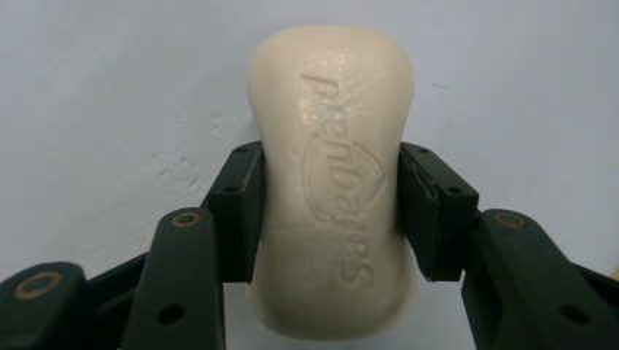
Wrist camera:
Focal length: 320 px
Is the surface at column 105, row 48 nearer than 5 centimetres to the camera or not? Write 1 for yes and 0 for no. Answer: 0
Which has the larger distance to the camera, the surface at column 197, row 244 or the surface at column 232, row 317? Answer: The surface at column 232, row 317.
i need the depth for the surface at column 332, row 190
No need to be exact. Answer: Roughly 8 centimetres.
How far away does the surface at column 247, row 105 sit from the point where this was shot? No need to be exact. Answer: Roughly 13 centimetres.
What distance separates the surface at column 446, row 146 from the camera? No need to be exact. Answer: Roughly 13 centimetres.
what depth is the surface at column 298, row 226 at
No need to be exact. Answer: Roughly 8 centimetres.
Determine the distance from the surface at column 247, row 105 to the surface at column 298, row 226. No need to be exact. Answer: Roughly 6 centimetres.
